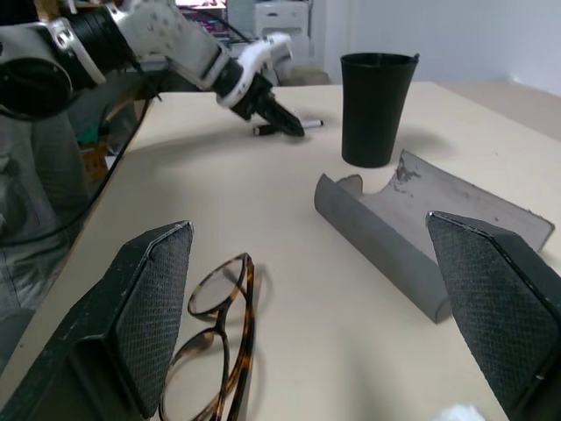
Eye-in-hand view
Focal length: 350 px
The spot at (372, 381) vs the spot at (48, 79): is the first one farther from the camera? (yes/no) no
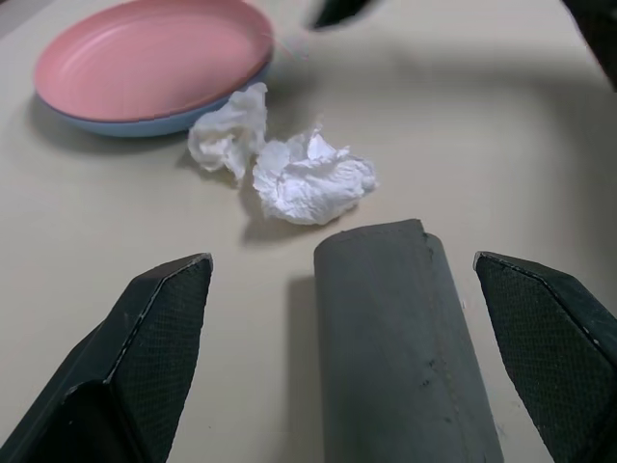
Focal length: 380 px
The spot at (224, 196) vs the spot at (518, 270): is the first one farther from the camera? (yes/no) yes
